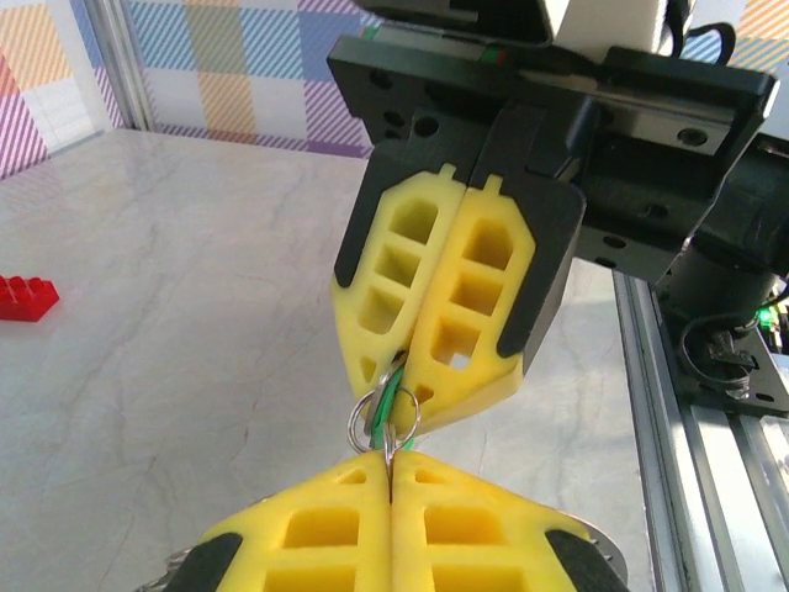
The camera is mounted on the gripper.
Q1. Tell me the sideways distance I'd have to cover to line up with the red block. Report lengths in millimeters. A rough figure will do.
A1. 285 millimetres to the left to line up with the red block.

Q2. Robot, how far forward along the tool axis is the red block from your fingertips in millimeters? A rough figure will do.
A2. 271 millimetres forward.

Q3. fingertips to the green key, forward component along the gripper's pointing direction only in millimeters? A rough figure will do.
A3. About 23 millimetres along the axis.

